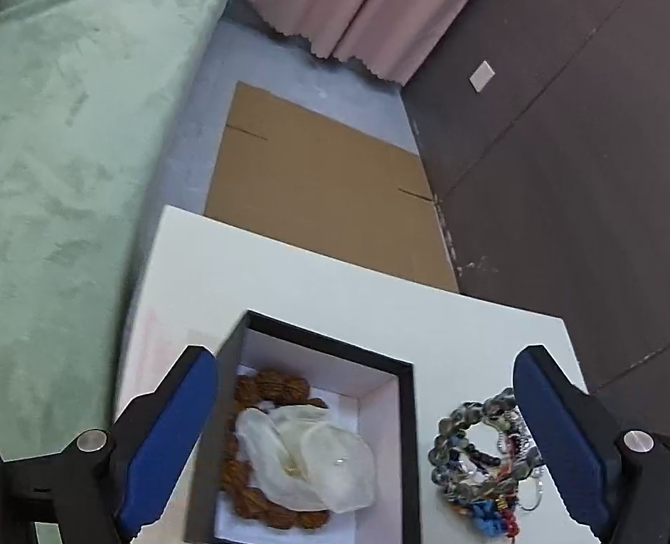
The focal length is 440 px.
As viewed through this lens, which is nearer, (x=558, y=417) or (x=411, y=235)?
(x=558, y=417)

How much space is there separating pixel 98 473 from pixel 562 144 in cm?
110.2

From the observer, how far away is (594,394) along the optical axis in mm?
724

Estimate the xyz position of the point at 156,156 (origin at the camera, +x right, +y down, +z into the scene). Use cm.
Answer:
(-15.5, -9.6, 34.6)

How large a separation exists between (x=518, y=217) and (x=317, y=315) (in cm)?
86.3

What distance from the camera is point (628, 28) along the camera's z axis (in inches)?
29.88

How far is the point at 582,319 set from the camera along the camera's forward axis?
794 mm

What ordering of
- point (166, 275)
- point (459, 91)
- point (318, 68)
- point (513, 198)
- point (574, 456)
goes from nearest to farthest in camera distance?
point (574, 456) → point (166, 275) → point (513, 198) → point (459, 91) → point (318, 68)

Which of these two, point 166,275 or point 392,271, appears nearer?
point 166,275

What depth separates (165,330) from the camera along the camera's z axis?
24.9cm

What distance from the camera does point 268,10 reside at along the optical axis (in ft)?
4.591

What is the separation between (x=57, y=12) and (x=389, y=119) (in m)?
1.353

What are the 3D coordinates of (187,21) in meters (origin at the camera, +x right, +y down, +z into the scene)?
(-0.196, -0.315, 0.473)

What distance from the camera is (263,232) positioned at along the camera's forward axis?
3.122 feet

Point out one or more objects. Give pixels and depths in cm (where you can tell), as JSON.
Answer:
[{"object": "green bed", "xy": [3, 200], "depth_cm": 22.8}, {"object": "brown bead bracelet", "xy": [262, 388]}, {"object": "white table", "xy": [346, 284], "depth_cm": 34.8}, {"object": "black box", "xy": [409, 448], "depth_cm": 22.3}]

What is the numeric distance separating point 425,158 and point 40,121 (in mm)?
1337

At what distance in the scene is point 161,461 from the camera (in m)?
0.081

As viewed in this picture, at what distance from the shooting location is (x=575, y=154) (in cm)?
88.4
